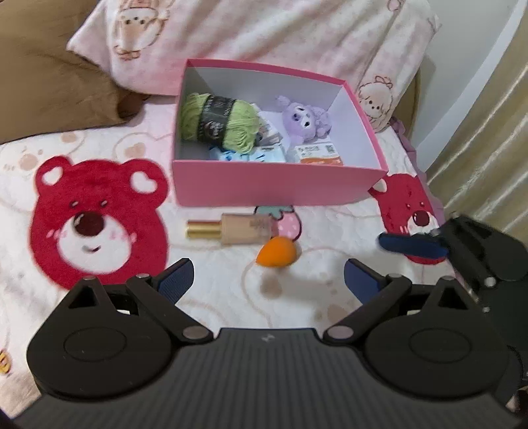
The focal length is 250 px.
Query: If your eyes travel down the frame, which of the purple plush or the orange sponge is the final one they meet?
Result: the orange sponge
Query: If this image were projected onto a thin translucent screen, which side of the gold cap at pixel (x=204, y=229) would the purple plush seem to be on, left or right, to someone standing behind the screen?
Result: left
